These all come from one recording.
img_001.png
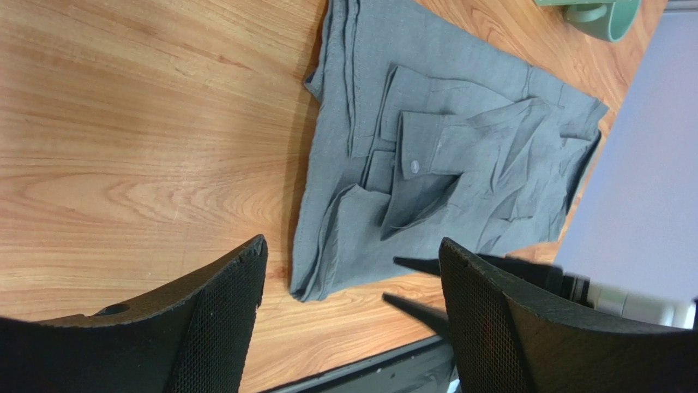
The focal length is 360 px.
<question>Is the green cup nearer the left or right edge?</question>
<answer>right</answer>
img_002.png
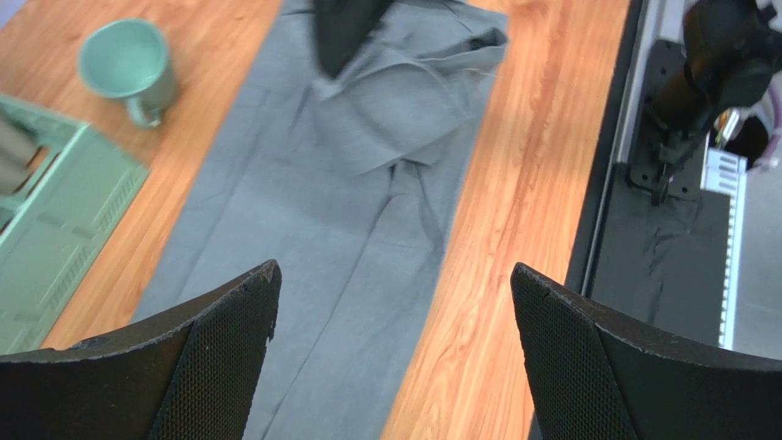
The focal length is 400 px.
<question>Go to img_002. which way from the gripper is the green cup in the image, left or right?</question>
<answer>left</answer>
